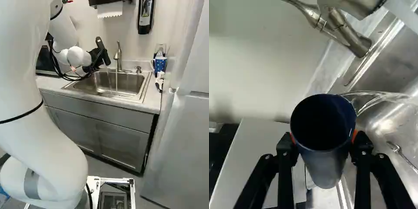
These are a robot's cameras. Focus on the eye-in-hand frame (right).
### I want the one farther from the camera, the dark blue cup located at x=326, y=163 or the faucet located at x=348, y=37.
That's the faucet.

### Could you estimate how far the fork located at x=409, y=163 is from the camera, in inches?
The depth is 12 in.

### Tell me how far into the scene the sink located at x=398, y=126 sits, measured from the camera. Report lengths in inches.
Somewhere near 14 in.

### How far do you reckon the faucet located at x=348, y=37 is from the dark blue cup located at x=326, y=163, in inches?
My estimate is 11 in.

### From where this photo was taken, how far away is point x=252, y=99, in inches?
Roughly 21 in.

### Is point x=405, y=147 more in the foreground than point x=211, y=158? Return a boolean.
true

